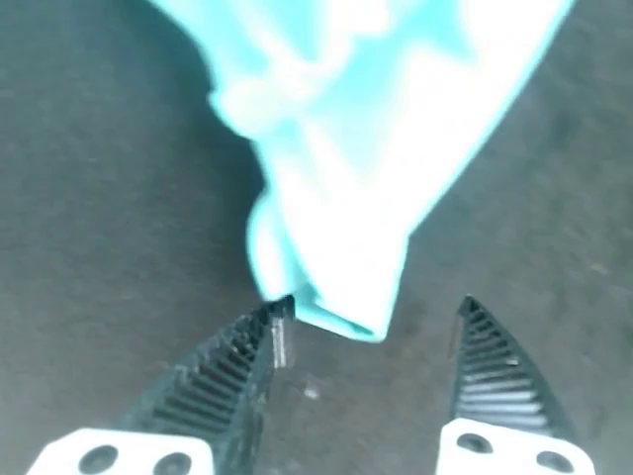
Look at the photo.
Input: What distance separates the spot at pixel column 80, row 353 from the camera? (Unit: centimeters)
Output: Around 15.4 centimeters.
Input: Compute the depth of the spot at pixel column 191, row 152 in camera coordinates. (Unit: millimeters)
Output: I'd estimate 137 millimeters.
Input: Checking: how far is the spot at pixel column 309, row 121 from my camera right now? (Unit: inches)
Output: It's 4.6 inches away.
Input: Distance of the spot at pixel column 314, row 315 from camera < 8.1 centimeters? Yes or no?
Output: no
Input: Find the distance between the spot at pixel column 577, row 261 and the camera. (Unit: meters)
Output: Approximately 0.142 meters.
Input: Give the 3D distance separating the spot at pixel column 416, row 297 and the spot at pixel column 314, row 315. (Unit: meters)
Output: The distance is about 0.040 meters.
